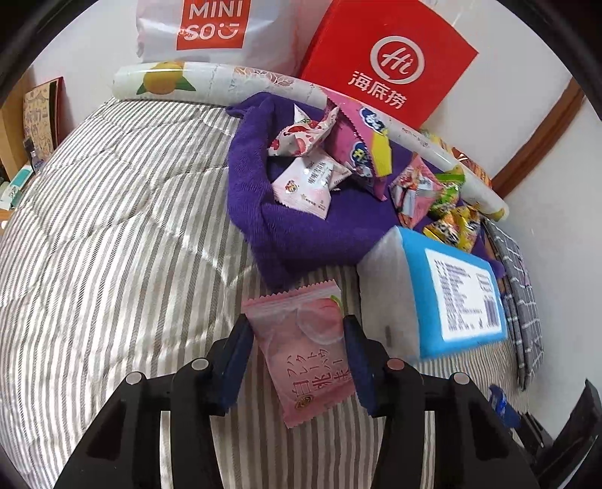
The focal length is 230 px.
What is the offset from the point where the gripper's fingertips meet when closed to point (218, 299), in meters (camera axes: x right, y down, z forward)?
(-0.049, -0.011, 0.009)

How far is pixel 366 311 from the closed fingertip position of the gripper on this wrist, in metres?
0.062

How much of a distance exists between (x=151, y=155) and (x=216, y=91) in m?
0.125

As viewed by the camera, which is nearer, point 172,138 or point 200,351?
point 200,351

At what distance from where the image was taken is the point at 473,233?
8.21 inches

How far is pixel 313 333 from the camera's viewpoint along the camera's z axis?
0.356 ft

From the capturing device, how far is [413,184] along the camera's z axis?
0.713ft

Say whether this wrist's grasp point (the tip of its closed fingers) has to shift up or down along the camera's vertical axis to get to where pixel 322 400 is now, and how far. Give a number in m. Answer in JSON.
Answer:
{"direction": "down", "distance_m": 0.036}

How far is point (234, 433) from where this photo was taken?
0.101 metres

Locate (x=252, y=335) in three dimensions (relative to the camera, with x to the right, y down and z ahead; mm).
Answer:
(-22, 37, 109)

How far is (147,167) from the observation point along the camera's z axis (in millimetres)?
167

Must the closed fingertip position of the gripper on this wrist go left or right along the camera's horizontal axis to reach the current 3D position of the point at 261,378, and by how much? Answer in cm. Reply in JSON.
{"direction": "left", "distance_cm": 2.1}

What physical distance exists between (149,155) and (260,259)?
16.2cm

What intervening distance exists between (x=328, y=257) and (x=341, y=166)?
91 millimetres

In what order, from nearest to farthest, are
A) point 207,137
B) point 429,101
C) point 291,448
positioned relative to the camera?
point 291,448, point 207,137, point 429,101

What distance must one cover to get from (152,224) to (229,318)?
0.091 m

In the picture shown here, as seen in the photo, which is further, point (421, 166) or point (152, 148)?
point (421, 166)

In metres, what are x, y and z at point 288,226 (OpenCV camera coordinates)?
(-0.005, -0.021, 0.139)

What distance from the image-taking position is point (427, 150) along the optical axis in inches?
12.06

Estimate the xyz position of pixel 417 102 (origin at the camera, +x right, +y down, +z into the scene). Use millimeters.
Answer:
(196, -259, 274)

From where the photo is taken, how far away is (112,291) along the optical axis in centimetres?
11.2

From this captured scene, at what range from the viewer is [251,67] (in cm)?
21.7

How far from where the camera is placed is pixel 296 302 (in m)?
0.114

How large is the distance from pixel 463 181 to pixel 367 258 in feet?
0.734

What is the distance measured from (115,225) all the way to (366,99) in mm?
365

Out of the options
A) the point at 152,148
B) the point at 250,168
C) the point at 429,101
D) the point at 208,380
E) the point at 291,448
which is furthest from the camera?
the point at 429,101

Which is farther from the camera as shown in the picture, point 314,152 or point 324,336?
point 314,152
